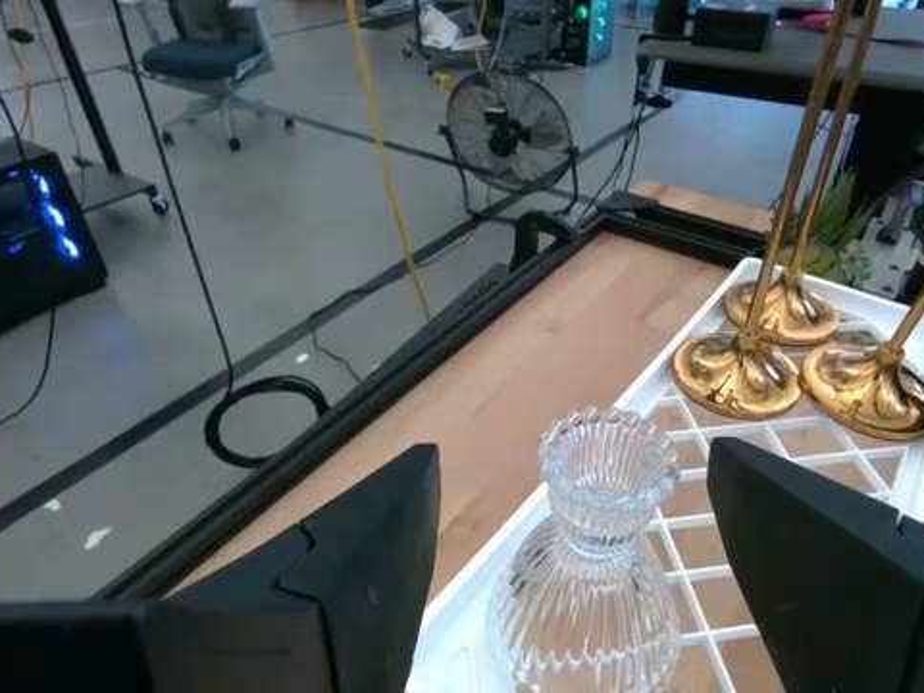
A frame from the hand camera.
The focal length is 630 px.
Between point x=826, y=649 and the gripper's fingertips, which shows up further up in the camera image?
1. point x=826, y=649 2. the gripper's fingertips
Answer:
2
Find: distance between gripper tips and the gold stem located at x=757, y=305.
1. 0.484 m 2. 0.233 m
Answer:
2
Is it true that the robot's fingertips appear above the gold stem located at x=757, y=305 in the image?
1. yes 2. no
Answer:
2
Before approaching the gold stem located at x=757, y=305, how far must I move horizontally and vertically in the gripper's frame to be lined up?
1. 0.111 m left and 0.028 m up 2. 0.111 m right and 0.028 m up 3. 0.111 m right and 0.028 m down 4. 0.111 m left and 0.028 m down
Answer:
3
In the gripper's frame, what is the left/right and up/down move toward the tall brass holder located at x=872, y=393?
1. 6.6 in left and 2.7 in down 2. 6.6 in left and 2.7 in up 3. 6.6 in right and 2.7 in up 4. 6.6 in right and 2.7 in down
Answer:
4
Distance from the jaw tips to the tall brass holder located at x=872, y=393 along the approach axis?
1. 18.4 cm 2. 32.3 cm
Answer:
1
